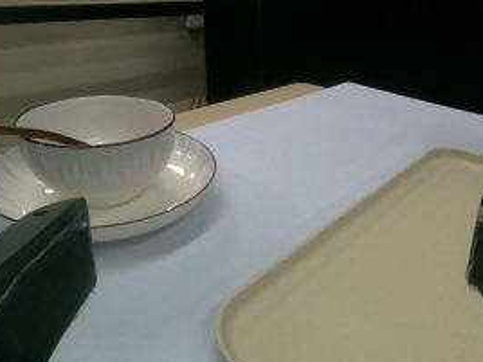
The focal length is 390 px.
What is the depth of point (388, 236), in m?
0.30
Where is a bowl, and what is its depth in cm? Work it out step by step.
Pixel: (105, 171)
Endpoints: (20, 151), (170, 151)
Span in pixels = 170 - 20 = 150 px
True span ≈ 9.9 cm
Distance from the camera = focal length × true span / span in pixels = 390 × 9.9 / 150 = 25.7 cm
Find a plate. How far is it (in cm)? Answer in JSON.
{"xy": [15, 193], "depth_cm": 30.4}
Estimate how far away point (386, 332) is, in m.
0.22
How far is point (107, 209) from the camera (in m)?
0.30
